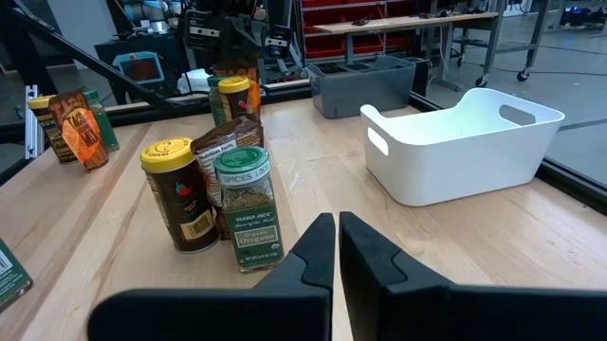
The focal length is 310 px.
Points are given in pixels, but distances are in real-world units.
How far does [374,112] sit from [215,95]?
0.903 ft

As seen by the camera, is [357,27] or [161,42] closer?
[161,42]

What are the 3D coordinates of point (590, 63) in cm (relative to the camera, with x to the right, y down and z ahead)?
(344.5, -130.0, 368.6)

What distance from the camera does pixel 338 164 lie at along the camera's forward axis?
442mm

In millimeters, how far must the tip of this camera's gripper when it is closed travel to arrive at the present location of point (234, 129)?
195

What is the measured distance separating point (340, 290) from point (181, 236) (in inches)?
6.25

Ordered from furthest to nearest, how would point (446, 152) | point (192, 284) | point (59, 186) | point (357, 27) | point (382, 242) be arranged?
point (357, 27)
point (59, 186)
point (446, 152)
point (192, 284)
point (382, 242)

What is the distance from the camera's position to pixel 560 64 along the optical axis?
3.761 meters

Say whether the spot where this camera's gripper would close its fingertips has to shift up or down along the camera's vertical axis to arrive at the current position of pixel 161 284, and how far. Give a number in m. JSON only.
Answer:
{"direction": "down", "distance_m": 0.084}

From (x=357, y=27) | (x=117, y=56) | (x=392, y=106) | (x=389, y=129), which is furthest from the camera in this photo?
(x=357, y=27)

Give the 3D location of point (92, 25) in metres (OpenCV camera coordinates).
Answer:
(-2.719, -1.872, 3.888)

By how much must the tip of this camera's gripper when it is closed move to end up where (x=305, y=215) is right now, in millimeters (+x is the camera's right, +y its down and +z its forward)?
(-10, 31, 237)

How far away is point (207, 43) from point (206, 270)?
358 mm

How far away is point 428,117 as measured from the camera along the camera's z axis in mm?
434

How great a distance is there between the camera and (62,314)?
10.13 inches

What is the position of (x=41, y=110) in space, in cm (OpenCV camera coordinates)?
(-40.8, -9.4, 47.1)

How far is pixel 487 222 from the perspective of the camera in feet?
1.022

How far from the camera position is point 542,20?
3.438 metres

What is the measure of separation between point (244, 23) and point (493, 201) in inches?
17.29

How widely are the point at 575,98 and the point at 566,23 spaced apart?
3.437 m

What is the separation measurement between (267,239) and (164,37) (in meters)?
2.606

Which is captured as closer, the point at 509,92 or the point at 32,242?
the point at 32,242

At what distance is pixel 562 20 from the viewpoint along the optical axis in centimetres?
514.7

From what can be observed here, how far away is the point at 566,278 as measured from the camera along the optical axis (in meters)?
0.247

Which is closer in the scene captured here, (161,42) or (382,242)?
(382,242)

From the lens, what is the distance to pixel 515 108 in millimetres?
388

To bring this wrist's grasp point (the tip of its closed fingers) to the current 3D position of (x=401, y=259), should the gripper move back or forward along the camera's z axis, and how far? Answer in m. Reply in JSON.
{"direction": "back", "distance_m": 0.039}
